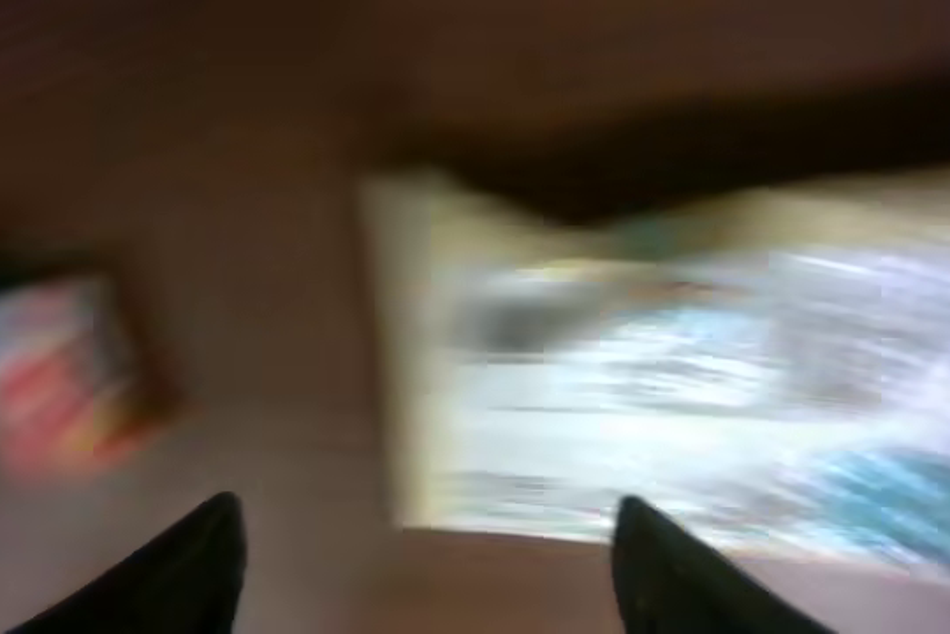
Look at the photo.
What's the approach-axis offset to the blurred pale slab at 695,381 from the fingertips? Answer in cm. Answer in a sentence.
The axial distance from the jaws to the blurred pale slab at 695,381 is 9.7 centimeters.
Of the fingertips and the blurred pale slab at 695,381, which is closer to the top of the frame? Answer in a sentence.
The blurred pale slab at 695,381 is closer to the top edge than the fingertips.
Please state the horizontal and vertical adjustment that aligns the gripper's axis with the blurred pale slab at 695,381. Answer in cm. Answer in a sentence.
In the gripper's frame, pointing the fingers straight at the blurred pale slab at 695,381 calls for a shift of 9.2 centimeters right and 3.1 centimeters down.
